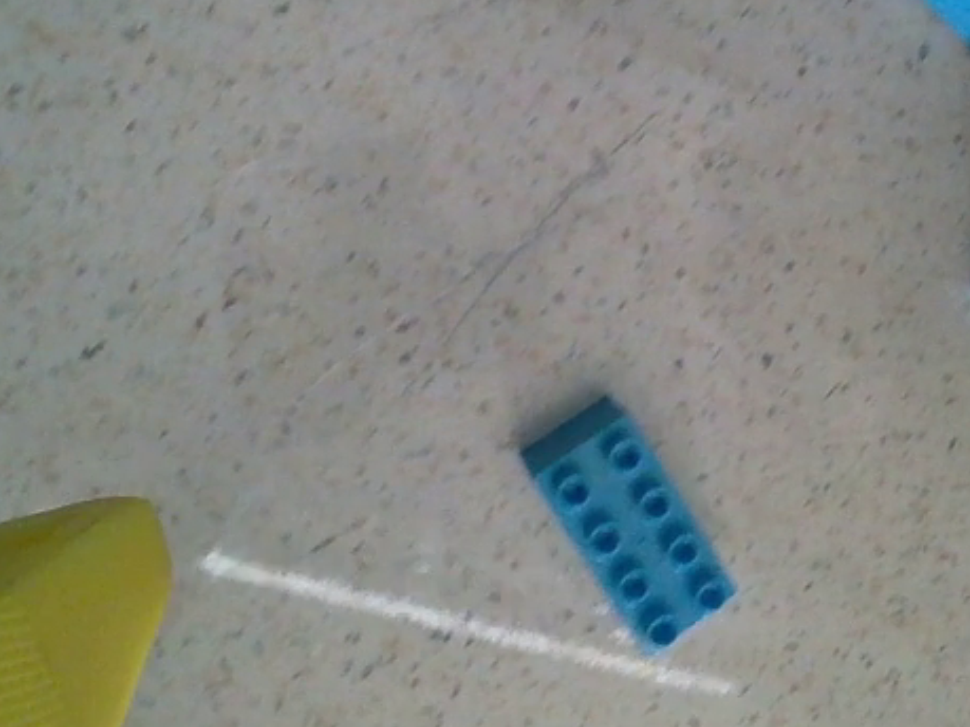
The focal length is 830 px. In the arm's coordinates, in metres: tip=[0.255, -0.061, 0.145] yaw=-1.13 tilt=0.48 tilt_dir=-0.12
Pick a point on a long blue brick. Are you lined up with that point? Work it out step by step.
Long blue brick: at (628, 527)
Going straight down, the gripper lands at: (441, 341)
Gap right in the image ~ 0.047 m
Gap up in the image ~ -0.049 m
Image right, in the arm's axes = (cos(yaw), sin(yaw)) = (cos(-1.13), sin(-1.13)) = (0.427, -0.904)
Image up, in the arm's axes = (-sin(yaw), cos(yaw)) = (0.904, 0.427)
Move = gap right * image right + gap up * image up = 0.047 * (0.427, -0.904) + (-0.049) * (0.904, 0.427) = (-0.024, -0.063) m
Goal = tip + move = (0.255, -0.061) + (-0.024, -0.063) = (0.231, -0.124) m
Length of the move = sqrt((-0.024)**2 + (-0.063)**2) = 0.067 m
Lined up (within 0.02 m)? 0.067 >= 0.02, so no
